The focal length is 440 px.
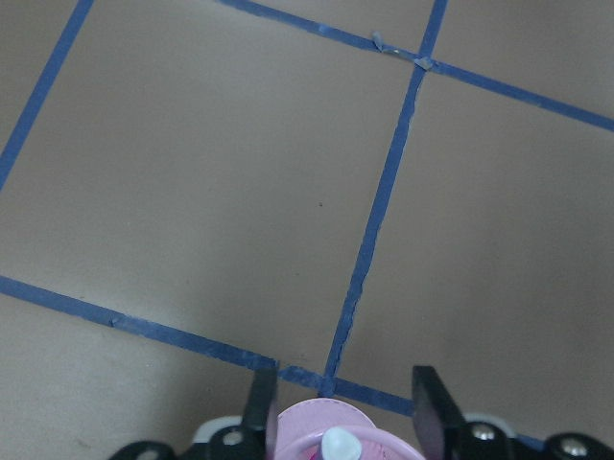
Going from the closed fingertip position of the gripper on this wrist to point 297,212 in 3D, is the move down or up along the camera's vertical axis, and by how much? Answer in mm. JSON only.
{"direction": "up", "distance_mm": 71}

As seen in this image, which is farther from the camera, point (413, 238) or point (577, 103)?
point (577, 103)

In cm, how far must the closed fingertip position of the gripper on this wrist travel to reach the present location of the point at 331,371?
12.7

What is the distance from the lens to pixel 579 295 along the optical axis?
30.6 centimetres

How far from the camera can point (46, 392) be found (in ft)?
0.879

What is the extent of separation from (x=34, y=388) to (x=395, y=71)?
12.61 inches

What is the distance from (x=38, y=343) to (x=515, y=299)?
1.013ft

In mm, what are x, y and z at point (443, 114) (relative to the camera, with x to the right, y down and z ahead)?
(98, -86, 326)

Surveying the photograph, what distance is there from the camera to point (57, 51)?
31.2 centimetres

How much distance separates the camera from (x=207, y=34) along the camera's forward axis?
0.324 meters

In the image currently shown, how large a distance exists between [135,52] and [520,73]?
0.285 meters

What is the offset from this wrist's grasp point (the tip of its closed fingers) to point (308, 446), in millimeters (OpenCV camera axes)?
(-13, 31, 24)

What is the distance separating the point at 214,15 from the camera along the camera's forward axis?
327mm

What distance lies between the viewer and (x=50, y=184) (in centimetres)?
29.3

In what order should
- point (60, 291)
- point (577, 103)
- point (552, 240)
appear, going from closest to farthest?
point (60, 291)
point (552, 240)
point (577, 103)

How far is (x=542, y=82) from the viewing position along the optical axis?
337 millimetres

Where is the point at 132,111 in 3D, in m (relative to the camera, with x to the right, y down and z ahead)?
(-0.122, -0.083, 0.307)

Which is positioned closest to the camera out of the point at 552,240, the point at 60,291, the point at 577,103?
the point at 60,291

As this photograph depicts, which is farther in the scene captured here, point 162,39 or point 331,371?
point 162,39

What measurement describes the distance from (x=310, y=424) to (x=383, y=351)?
0.064 metres

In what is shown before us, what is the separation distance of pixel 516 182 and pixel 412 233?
0.287 feet

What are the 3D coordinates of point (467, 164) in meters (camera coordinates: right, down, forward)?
(0.113, -0.048, 0.319)

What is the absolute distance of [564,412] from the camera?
0.289 m

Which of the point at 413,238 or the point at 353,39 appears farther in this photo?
the point at 353,39

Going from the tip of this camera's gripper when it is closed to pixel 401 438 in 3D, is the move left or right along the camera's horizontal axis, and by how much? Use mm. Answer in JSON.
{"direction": "right", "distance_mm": 45}

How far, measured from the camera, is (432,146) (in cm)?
32.0

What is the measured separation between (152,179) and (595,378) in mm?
325
